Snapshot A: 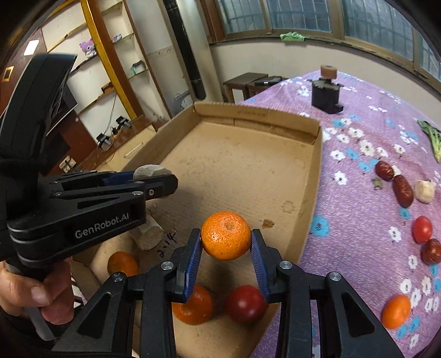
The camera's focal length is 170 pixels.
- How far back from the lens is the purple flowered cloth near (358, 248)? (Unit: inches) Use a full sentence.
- Judging by eye, the purple flowered cloth near (358, 248) is 4.6 inches from the camera.
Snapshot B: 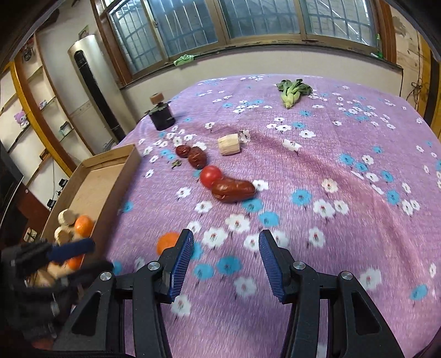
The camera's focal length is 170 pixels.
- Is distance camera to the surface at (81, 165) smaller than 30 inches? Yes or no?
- Yes
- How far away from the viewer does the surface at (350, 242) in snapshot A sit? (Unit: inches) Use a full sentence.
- The picture puts the surface at (350, 242) in snapshot A at a depth of 4.9 inches.
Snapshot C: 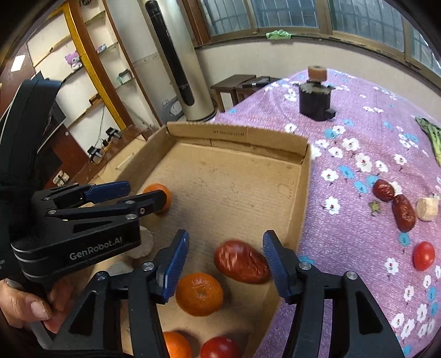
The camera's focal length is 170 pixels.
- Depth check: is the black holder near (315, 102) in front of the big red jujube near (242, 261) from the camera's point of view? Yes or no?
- No
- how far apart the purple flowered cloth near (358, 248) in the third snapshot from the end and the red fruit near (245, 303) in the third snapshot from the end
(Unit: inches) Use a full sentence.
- Going straight from the purple flowered cloth near (358, 248) in the third snapshot from the end to the red fruit near (245, 303) in the third snapshot from the end covers 4.6 inches.
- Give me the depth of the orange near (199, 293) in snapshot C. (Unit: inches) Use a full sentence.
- The picture puts the orange near (199, 293) in snapshot C at a depth of 4.0 inches.
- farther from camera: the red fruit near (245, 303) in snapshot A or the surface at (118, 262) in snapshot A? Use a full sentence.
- Depth comparison of the red fruit near (245, 303) in snapshot A and the surface at (118, 262) in snapshot A: the farther is the surface at (118, 262) in snapshot A.
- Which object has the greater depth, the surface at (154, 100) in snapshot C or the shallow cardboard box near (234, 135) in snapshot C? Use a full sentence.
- For the surface at (154, 100) in snapshot C versus the shallow cardboard box near (234, 135) in snapshot C, the deeper object is the surface at (154, 100) in snapshot C.
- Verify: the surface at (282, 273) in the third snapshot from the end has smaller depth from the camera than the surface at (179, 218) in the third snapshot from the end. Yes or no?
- Yes
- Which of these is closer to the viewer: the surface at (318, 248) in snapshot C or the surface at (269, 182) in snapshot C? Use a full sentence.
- For the surface at (318, 248) in snapshot C versus the surface at (269, 182) in snapshot C, closer to the camera is the surface at (318, 248) in snapshot C.
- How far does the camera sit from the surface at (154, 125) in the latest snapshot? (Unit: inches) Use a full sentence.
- The camera depth at the surface at (154, 125) in the latest snapshot is 71.4 inches.
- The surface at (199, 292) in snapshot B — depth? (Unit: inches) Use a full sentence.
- Looking through the camera, the surface at (199, 292) in snapshot B is about 5.5 inches away.
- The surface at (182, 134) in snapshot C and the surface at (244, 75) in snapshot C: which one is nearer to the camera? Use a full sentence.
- Out of the surface at (182, 134) in snapshot C and the surface at (244, 75) in snapshot C, closest to the camera is the surface at (182, 134) in snapshot C.
